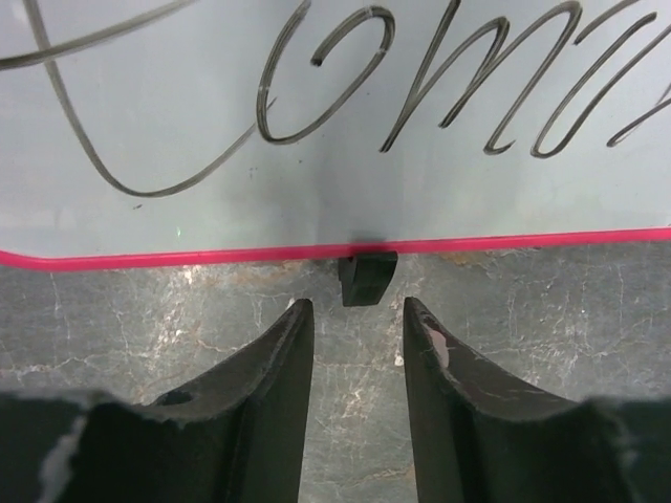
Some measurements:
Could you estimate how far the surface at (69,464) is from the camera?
~1.3 inches
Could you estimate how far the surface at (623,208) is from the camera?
~5.4 inches
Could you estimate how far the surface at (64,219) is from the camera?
~4.9 inches
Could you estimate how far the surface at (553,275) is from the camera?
~7.1 inches
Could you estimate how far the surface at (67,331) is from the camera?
~6.8 inches
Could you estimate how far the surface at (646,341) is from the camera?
~7.5 inches
